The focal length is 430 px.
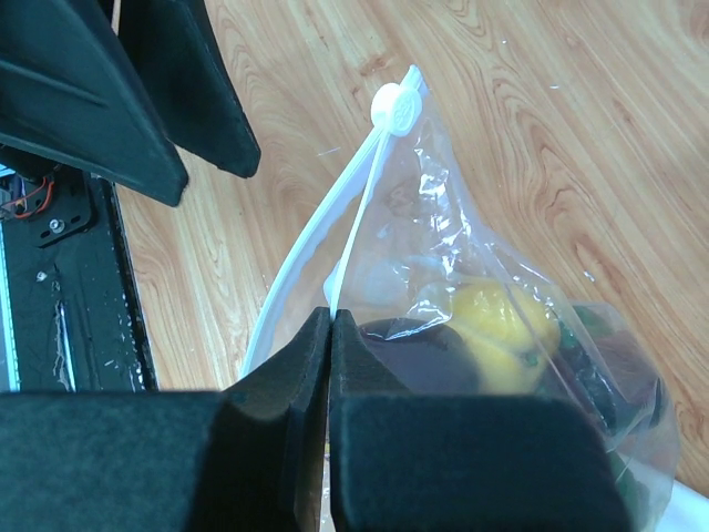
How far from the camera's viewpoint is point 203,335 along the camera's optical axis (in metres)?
0.369

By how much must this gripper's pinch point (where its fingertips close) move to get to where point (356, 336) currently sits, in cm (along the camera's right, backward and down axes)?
(0.8, 3.3, 0.0)

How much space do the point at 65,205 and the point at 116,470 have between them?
0.486 meters

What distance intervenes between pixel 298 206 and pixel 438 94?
16.1 centimetres

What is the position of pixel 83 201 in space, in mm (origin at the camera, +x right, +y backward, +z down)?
(-266, -424, -62)

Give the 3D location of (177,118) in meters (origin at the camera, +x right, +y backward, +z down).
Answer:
(-0.074, -0.183, -0.062)

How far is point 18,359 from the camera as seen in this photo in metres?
0.397

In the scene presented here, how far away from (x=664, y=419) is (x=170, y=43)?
1.138 ft

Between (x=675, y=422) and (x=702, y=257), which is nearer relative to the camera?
(x=675, y=422)

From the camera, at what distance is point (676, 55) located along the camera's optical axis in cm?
35.0

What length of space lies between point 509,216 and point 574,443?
0.333 m

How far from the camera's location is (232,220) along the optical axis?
1.293ft

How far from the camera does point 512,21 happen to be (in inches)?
15.37

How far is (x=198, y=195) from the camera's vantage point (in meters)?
0.409

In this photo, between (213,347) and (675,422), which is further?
(213,347)

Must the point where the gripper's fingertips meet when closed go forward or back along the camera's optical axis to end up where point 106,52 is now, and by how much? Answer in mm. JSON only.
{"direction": "back", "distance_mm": 22}

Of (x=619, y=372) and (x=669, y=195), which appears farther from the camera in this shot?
(x=669, y=195)

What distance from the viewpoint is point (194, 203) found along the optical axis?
408mm

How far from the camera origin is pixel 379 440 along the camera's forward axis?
31mm

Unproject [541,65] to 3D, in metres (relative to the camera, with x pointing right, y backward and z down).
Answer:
(0.166, -0.373, -0.172)

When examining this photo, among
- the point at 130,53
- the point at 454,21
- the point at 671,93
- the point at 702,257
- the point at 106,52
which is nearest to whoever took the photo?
the point at 106,52

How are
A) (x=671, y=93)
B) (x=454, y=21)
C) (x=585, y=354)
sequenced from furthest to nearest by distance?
(x=454, y=21), (x=671, y=93), (x=585, y=354)

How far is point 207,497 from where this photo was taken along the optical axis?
3.2 centimetres

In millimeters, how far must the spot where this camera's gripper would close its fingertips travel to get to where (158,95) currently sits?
122

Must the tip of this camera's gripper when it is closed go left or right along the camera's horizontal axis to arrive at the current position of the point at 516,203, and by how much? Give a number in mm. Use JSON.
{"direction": "right", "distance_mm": 139}

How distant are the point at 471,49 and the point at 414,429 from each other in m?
0.428

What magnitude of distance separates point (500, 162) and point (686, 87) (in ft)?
0.512
